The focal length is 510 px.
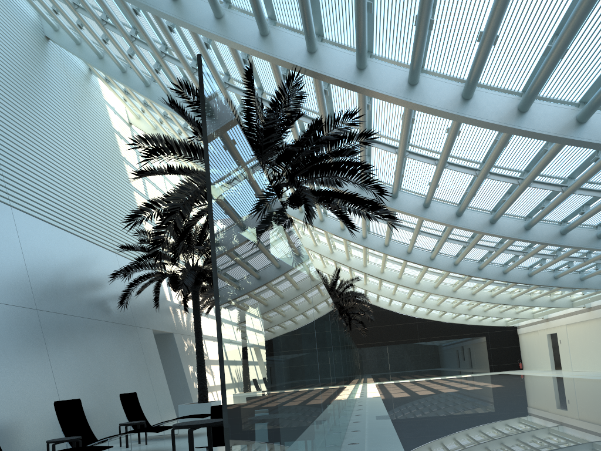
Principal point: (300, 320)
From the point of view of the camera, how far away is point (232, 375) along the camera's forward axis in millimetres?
2102

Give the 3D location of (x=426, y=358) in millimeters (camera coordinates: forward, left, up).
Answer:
(37340, -9230, -2752)

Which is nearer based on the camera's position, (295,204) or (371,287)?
(295,204)

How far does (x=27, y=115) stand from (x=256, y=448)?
15.0m

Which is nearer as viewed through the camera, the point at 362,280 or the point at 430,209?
the point at 430,209

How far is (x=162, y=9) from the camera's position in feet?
31.7

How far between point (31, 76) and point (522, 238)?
14.9 m

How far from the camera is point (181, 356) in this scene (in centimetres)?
1969

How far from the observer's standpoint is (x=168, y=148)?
835cm

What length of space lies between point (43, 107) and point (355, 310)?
27.8m

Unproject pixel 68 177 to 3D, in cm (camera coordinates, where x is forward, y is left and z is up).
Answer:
(1525, 690, 428)

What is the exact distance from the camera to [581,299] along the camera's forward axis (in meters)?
25.5

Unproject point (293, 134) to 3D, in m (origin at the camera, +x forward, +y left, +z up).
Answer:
(13.34, 0.18, 4.86)

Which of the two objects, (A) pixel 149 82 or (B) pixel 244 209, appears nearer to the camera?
(B) pixel 244 209

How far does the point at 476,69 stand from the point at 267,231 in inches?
250

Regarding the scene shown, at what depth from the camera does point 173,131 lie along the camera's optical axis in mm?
20508

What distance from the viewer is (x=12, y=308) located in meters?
10.7

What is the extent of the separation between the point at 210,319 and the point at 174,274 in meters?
10.2

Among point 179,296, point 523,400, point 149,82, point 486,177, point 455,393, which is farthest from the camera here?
point 179,296

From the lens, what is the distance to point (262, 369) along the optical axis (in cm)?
273

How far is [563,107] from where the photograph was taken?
337 inches

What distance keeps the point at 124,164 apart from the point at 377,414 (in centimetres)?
1426

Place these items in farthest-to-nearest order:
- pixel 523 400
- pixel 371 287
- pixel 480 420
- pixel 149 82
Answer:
pixel 371 287
pixel 149 82
pixel 523 400
pixel 480 420
